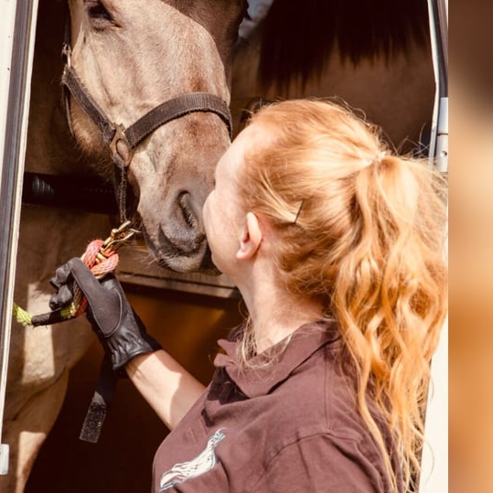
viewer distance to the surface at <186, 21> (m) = 1.57
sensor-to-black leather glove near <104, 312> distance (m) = 1.40
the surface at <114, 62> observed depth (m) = 1.59
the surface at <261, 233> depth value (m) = 1.17
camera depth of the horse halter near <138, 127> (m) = 1.54
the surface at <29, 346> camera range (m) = 1.82
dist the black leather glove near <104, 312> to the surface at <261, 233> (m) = 0.32
